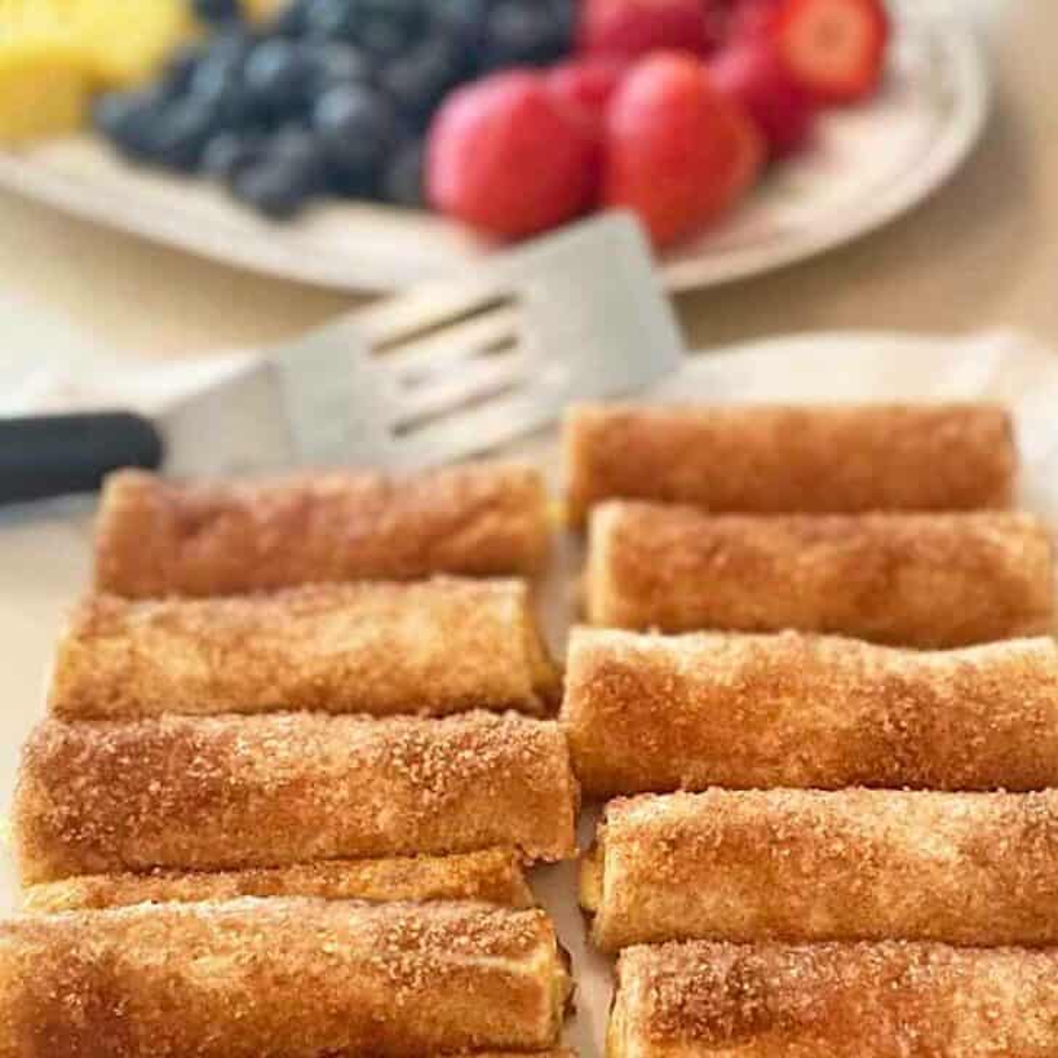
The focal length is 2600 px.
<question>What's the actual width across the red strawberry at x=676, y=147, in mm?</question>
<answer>approx. 33 mm</answer>
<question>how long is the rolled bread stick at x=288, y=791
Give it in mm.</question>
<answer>approx. 93 mm</answer>
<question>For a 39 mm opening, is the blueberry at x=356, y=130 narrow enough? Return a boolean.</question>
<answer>true</answer>
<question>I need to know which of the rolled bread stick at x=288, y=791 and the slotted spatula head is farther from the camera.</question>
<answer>the slotted spatula head</answer>
